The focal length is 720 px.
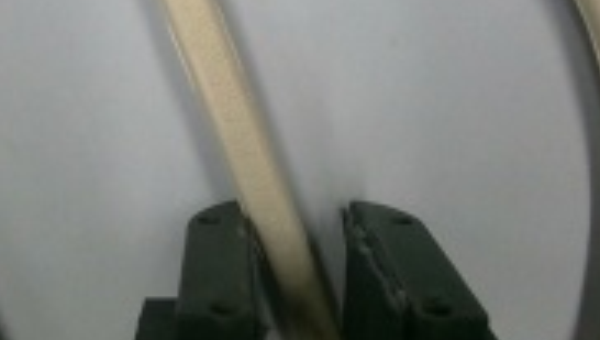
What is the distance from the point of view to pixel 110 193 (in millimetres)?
102

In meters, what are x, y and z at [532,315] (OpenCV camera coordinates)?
(0.033, 0.021, 0.104)

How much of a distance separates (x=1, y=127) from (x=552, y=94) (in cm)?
7.7

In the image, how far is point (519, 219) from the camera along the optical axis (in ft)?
0.353

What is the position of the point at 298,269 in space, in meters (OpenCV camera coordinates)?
(0.000, 0.013, 0.091)

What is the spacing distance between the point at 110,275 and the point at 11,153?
0.90 inches

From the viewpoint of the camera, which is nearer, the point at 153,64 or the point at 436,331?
the point at 436,331

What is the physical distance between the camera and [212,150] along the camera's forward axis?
0.099m

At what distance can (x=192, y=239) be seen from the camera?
0.083 meters

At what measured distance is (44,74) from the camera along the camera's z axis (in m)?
0.099

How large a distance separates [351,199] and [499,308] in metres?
0.029

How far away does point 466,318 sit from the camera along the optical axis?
0.227 ft

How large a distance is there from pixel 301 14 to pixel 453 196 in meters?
0.034

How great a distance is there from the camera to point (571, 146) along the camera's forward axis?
0.102 m

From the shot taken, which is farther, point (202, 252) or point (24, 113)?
point (24, 113)

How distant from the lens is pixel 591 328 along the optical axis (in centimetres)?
10.0

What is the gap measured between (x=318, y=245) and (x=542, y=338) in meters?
0.036

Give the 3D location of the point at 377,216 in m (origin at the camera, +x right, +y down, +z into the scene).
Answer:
(0.010, 0.006, 0.096)

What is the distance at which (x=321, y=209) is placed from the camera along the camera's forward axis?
0.094 m

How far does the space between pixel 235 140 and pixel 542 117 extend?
4.3 cm
